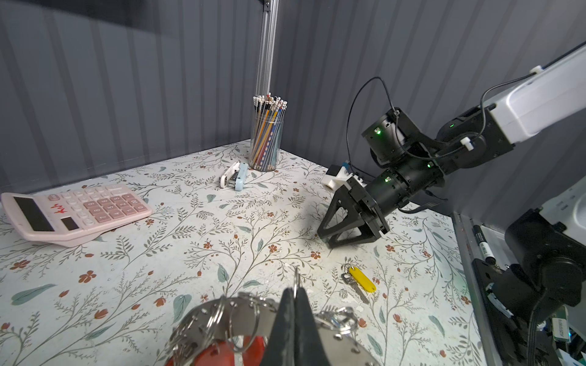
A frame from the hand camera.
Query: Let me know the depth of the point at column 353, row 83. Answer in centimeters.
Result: 63.2 centimeters
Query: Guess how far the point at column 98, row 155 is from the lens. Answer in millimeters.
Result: 450 millimeters
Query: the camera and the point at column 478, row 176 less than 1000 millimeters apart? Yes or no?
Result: Yes
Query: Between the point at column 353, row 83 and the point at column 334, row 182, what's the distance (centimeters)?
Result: 38.6 centimeters
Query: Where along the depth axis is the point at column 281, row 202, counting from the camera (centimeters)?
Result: 47.9 centimeters
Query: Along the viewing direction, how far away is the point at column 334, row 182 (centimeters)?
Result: 39.6 centimeters
